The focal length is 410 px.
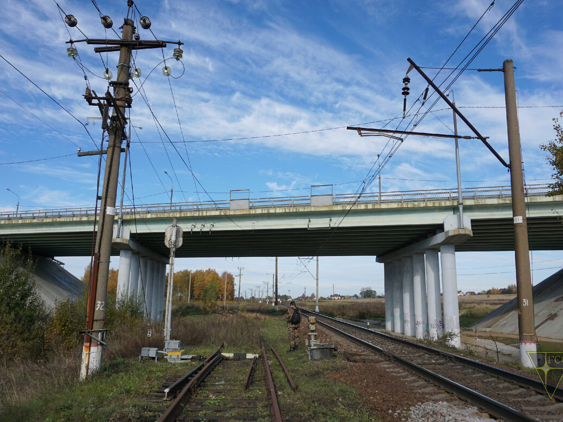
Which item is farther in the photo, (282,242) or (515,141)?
(282,242)

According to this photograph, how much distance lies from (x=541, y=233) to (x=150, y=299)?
36.0 metres

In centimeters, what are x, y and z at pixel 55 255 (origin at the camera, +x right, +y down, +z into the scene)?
(-2959, 585, 5395)

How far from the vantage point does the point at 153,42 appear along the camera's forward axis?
12.8 meters

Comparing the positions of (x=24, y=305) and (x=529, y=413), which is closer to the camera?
(x=529, y=413)

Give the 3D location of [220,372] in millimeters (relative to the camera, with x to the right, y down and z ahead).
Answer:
(-1774, 4687, 12012)

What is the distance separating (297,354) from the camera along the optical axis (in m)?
16.2

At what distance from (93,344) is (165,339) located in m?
4.93

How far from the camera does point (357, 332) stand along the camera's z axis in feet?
92.4

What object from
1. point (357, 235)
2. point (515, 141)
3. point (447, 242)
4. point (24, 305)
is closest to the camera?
point (515, 141)

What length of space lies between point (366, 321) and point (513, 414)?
4005cm

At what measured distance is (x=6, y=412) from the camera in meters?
7.15

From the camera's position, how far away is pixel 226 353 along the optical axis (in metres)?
15.5

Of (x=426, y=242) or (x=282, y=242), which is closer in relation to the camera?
(x=426, y=242)

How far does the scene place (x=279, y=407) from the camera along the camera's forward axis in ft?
25.5

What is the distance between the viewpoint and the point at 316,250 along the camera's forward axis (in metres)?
41.4

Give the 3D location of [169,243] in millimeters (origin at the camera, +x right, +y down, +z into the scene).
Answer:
(-4857, 1416, 17837)

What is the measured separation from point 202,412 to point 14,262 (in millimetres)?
17135

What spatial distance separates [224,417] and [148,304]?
38.5 metres

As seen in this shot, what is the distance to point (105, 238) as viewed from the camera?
11507 millimetres

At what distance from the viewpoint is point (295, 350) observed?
57.2 feet

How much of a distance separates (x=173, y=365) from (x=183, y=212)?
21.7 meters

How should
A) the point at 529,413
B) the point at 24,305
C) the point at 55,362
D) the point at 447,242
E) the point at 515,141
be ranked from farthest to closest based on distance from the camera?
the point at 447,242
the point at 24,305
the point at 515,141
the point at 55,362
the point at 529,413
